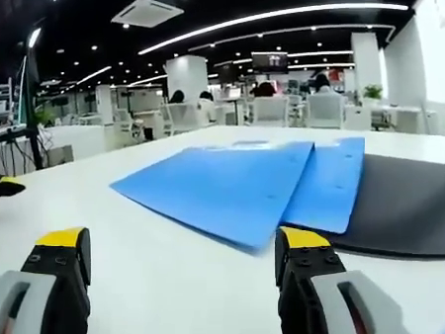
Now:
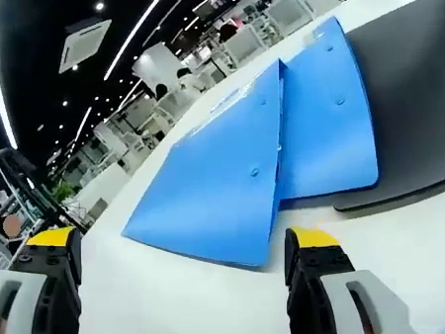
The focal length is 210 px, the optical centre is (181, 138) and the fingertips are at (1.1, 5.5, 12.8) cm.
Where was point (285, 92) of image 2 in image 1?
[306, 164]
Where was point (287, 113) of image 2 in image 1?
[303, 176]
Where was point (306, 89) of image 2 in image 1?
[319, 169]
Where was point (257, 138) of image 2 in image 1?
[278, 179]
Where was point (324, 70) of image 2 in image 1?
[337, 166]
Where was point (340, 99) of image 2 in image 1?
[340, 185]
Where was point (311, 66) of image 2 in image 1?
[329, 159]
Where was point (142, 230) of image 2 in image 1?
[134, 190]
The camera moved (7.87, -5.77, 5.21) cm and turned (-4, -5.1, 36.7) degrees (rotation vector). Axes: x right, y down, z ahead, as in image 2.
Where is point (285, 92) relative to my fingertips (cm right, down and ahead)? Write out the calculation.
In image 1: (306, 164)
Lens distortion: too large to triangulate
Depth ~ 21.7 cm
Right of the camera ~ 11.9 cm
Down from the camera ~ -5.3 cm
Offset = (right, down, depth) - fingertips = (11.9, -5.3, 21.7) - (1.1, 5.5, 12.8) = (10.8, -10.8, 8.9) cm
Between the fingers? no
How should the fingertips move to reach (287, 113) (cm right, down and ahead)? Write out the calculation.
In image 1: (303, 176)
Lens distortion: too large to triangulate
Depth ~ 19.8 cm
Right of the camera ~ 10.9 cm
Down from the camera ~ -2.7 cm
Offset = (right, down, depth) - fingertips = (10.9, -2.7, 19.8) - (1.1, 5.5, 12.8) = (9.8, -8.2, 7.0) cm
Between the fingers? no
